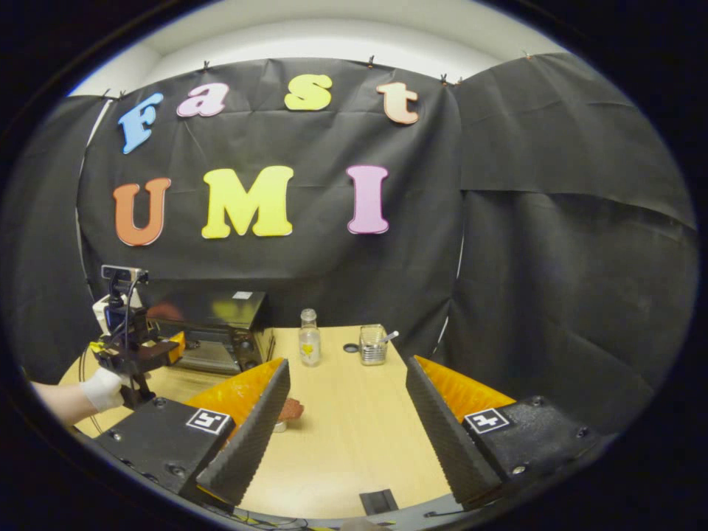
### Guess how far the surface at (x=222, y=206) is from the lens.
(A) 0.39m
(B) 0.78m
(C) 0.19m
B

### Between the surface at (x=324, y=427) and the surface at (x=240, y=237), what's closest to the camera?
(A) the surface at (x=240, y=237)
(B) the surface at (x=324, y=427)
B

### Judging from the image, how far is the surface at (x=324, y=427) from the surface at (x=320, y=288)?
(A) 0.62m
(B) 2.25m
(C) 0.32m
(D) 1.18m
A

### Quick check: how far is the surface at (x=222, y=206) from the surface at (x=311, y=274)?
(A) 0.47m
(B) 0.26m
(C) 0.84m
A

